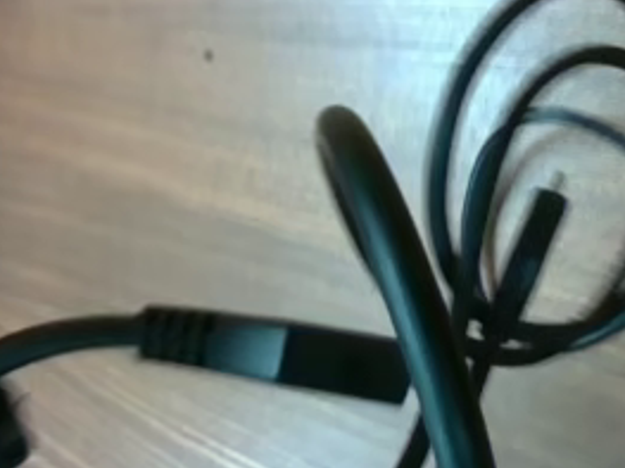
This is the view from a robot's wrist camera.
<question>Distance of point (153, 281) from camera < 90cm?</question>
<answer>yep</answer>
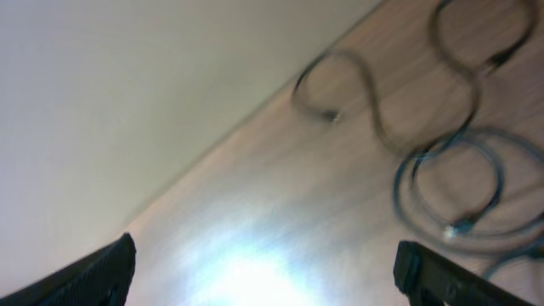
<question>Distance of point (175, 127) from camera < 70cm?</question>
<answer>yep</answer>
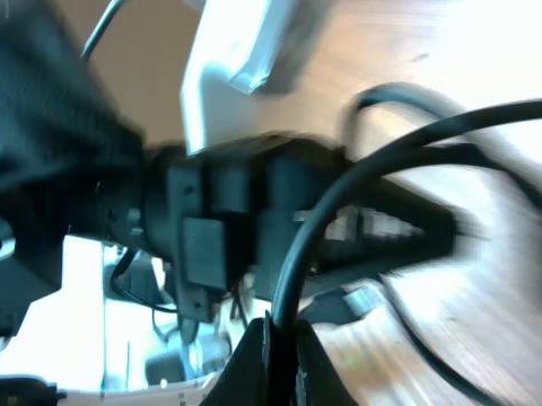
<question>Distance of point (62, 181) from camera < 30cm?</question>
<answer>yep</answer>
